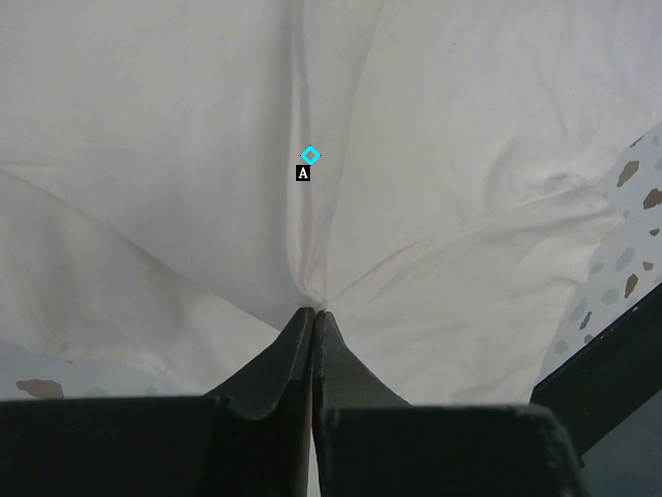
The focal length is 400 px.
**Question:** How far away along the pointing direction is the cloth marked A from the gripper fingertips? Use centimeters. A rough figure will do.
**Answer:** 8

